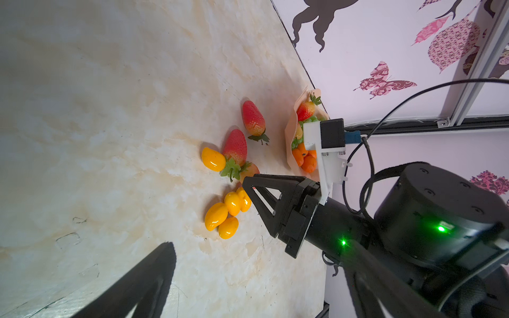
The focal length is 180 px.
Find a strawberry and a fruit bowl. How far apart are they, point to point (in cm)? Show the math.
Strawberry: at (253, 119), depth ≈ 30.2 cm
Fruit bowl: at (290, 129), depth ≈ 36.8 cm
Offset in the image plane ≈ 7.6 cm
Depth offset = 36.8 - 30.2 = 6.6 cm
Distance = sqrt(offset in the image plane^2 + depth offset^2) = sqrt(7.6^2 + 6.6^2) = 10.1 cm
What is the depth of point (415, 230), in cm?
13.7
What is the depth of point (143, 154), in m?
0.19
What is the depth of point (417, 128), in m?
0.78
